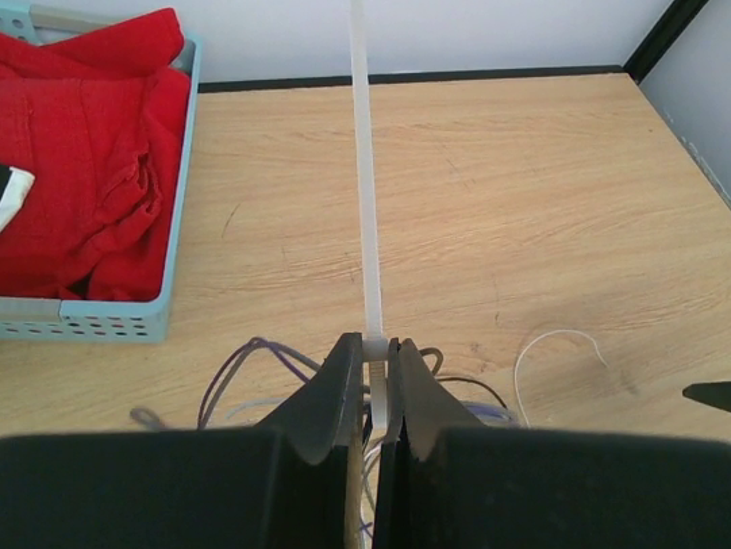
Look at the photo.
### Of point 501,95 and point 107,280, which lies nearer to the camera?
point 107,280

### Point 107,280 to point 501,95, how far in millimetres?
531

### Estimate the distance from the camera to point 707,81. (Unit: millimetres)
755

### Find the depth of point 403,72. (Unit: millimetres)
700

### Next, the distance between point 288,66 and point 372,2. (Unit: millimetres)
120

### Relative to the camera, is point 62,291 nearer than point 372,2? Return a boolean.
True

